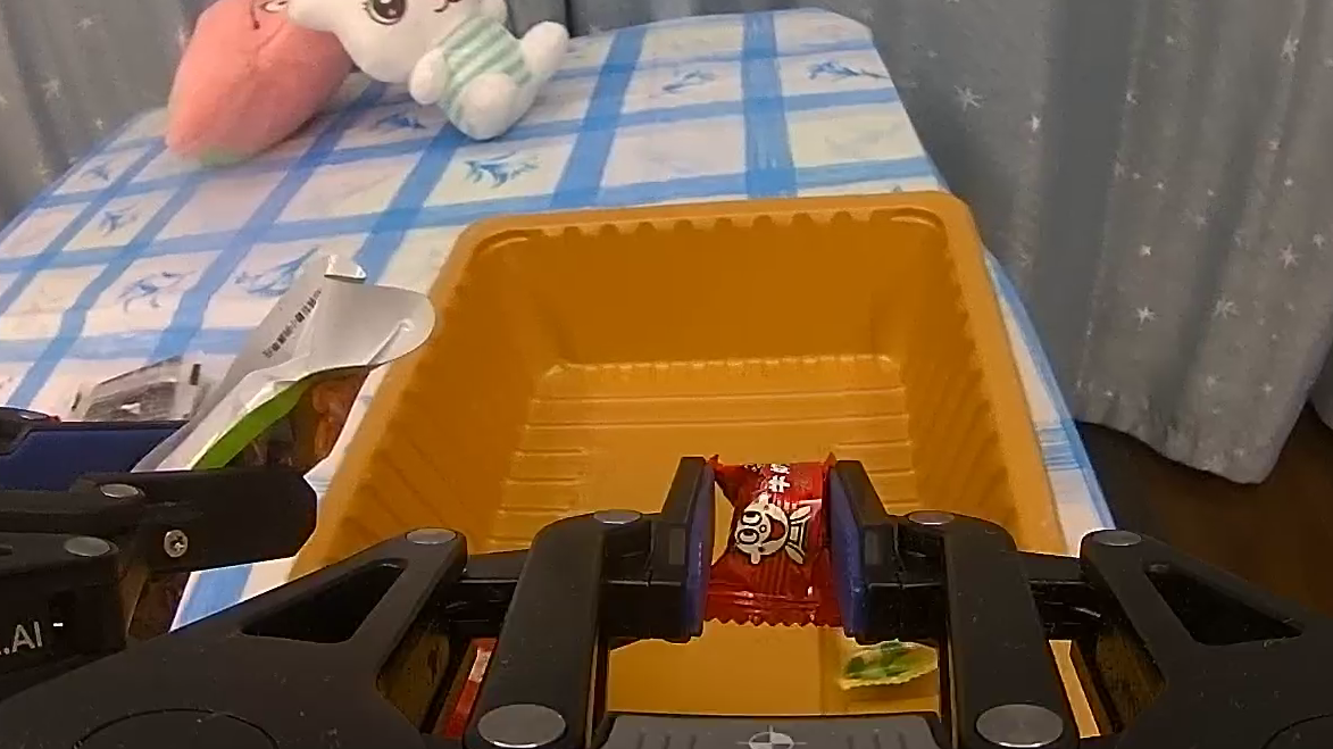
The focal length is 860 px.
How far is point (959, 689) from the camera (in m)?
0.062
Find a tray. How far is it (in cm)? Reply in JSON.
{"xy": [705, 288], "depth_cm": 35.2}
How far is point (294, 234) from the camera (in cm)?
48.4
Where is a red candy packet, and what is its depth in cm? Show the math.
Pixel: (773, 532)
Edges: (771, 464), (773, 627)
Apparent span = sqrt((773 - 771)^2 + (627 - 464)^2) = 163 px
Real span: about 2.6 cm
Depth = focal length * real span / apparent span = 860 * 2.6 / 163 = 13.7 cm
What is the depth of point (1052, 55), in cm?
81.5
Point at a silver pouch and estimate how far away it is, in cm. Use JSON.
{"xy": [318, 339], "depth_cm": 16.0}
